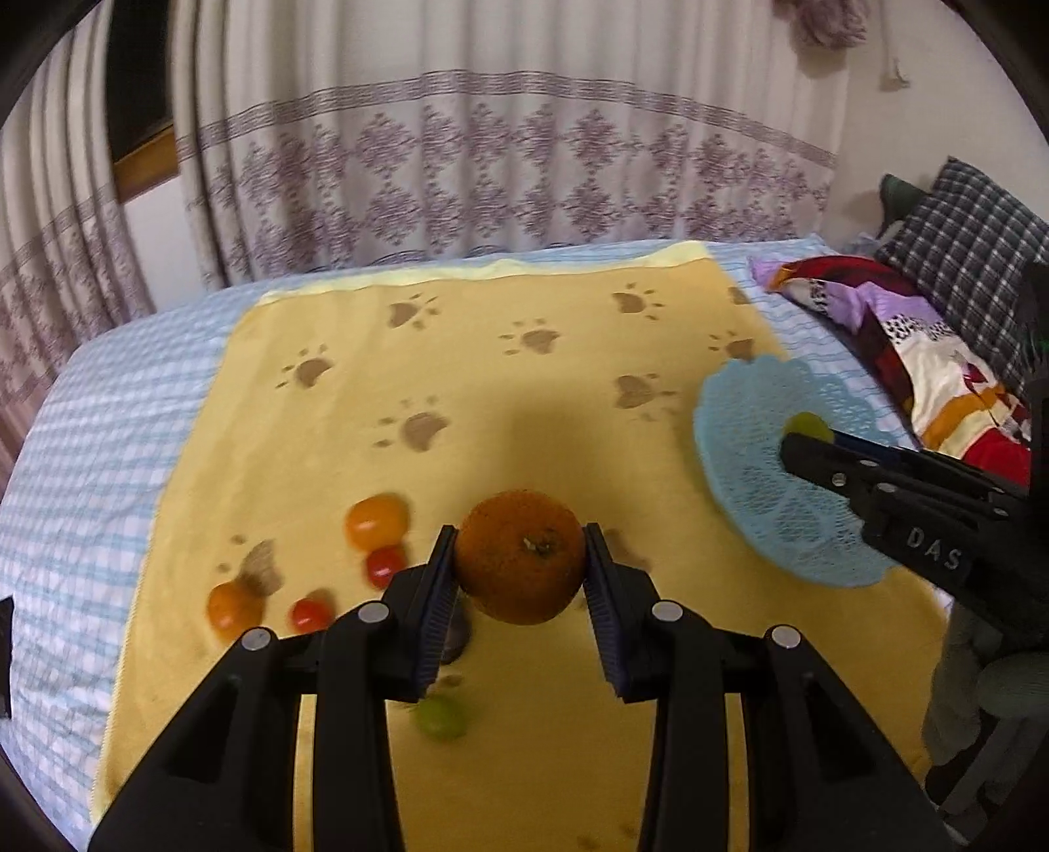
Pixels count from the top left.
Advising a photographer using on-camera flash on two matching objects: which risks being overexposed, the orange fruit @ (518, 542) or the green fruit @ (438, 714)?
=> the orange fruit
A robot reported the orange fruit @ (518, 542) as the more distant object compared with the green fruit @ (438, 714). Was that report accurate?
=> no
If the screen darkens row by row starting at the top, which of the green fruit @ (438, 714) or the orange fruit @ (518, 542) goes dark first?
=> the orange fruit
